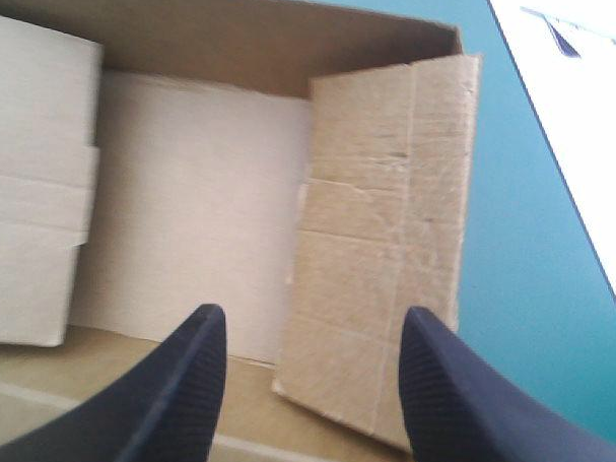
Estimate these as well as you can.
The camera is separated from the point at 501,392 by 0.084m.
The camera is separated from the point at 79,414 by 0.075m.
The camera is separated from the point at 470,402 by 0.080m.
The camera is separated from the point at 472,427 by 0.076m.
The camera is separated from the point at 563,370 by 0.308m.
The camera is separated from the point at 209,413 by 0.108m.
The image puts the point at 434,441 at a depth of 0.096m.
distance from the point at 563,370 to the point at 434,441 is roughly 0.252m
